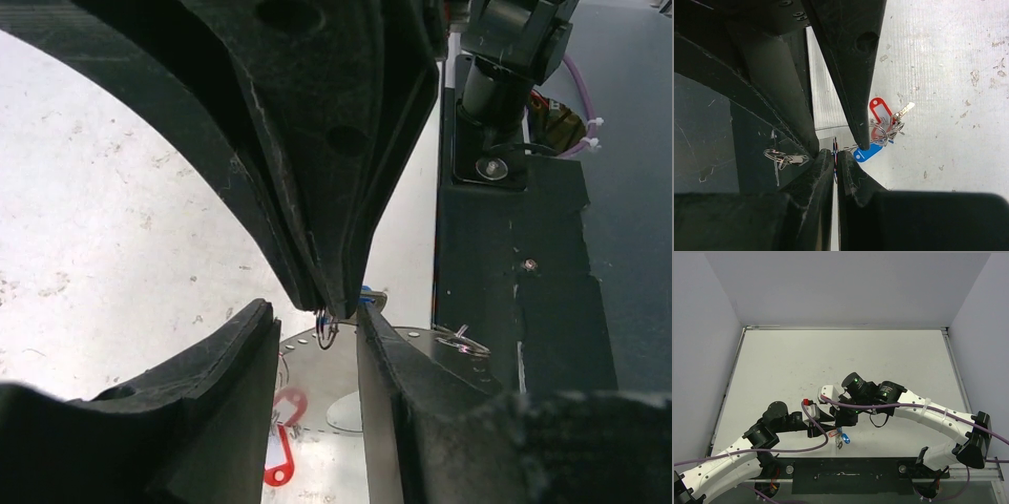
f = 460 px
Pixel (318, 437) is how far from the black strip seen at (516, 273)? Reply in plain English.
A string stretched from the black strip seen at (516, 273) to pixel (318, 437) would measure 21.0 cm.
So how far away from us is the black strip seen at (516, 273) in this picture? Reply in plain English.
The picture puts the black strip seen at (516, 273) at a depth of 38.1 cm.
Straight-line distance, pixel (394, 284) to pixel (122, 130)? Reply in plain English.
Taking depth into account, pixel (394, 284) and pixel (122, 130) are 31.9 cm apart.
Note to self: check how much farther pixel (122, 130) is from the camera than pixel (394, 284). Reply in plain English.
With pixel (394, 284) set to zero depth, pixel (122, 130) sits at 9.0 cm.
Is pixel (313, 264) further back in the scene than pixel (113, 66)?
Yes
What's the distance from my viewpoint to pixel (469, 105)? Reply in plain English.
From the look of it, pixel (469, 105) is 45.2 cm from the camera.
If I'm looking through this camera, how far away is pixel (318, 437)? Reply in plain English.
Pixel (318, 437) sits 30.5 cm from the camera.
